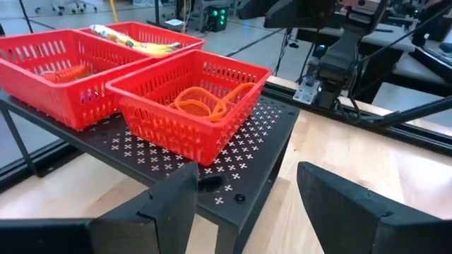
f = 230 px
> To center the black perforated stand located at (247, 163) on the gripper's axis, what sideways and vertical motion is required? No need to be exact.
8 mm to the right / 50 mm down
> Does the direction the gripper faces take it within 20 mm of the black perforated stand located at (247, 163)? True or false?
false
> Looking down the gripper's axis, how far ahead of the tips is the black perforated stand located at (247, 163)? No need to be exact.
about 98 mm
